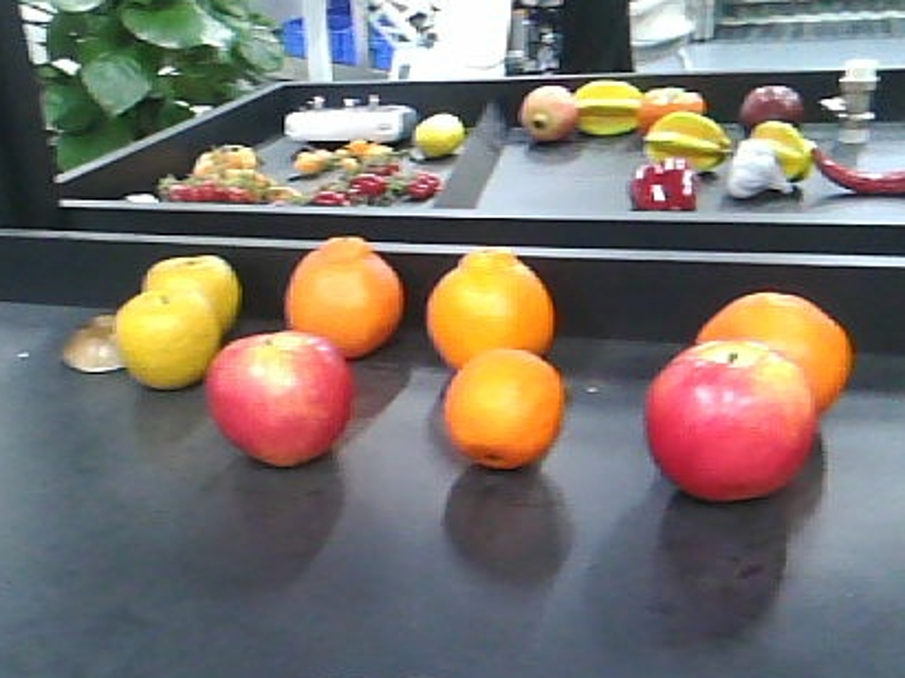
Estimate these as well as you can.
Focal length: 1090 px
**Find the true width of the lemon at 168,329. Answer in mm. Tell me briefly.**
Probably around 82 mm.

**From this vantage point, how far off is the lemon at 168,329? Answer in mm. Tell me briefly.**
It's 855 mm away.

